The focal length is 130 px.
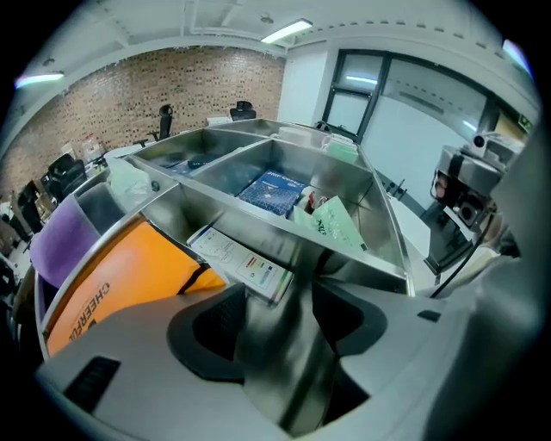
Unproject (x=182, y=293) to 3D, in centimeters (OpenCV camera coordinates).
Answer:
(-5.6, 4.4, 6.0)

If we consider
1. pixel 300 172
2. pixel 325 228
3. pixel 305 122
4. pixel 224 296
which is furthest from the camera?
pixel 305 122

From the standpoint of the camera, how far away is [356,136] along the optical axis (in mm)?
1899

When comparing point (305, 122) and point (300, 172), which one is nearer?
point (300, 172)

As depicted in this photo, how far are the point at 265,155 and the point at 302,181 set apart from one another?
3.95 inches

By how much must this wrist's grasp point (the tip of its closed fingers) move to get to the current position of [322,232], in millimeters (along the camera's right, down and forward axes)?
(55, -34, 68)

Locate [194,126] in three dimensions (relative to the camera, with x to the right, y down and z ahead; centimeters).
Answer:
(-181.2, -200.3, 219.6)

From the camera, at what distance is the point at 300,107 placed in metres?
2.38

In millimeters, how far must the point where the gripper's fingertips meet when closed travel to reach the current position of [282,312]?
40

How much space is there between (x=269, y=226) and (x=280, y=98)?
13.400 ft

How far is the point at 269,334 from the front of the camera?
0.322ft

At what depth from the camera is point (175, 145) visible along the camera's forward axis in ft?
0.83

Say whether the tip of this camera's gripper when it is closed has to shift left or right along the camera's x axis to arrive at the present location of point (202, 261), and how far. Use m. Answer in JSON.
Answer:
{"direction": "left", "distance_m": 0.057}

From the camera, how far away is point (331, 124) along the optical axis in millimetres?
2291

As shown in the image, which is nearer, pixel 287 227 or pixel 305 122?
pixel 287 227

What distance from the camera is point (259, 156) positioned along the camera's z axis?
240 mm

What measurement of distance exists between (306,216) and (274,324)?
0.14m

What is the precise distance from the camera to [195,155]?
325mm

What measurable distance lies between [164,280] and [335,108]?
3285 millimetres

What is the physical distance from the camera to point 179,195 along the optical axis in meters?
0.12

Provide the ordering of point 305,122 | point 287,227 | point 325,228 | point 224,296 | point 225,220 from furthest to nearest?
1. point 305,122
2. point 325,228
3. point 225,220
4. point 287,227
5. point 224,296

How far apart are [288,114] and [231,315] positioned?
12.327 feet

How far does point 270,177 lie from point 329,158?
125 millimetres

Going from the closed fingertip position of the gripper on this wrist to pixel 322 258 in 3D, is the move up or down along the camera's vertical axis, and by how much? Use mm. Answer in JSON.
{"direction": "up", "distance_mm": 23}

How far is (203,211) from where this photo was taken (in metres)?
0.12

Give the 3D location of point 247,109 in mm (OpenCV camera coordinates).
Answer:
(-498, -1800, 1766)
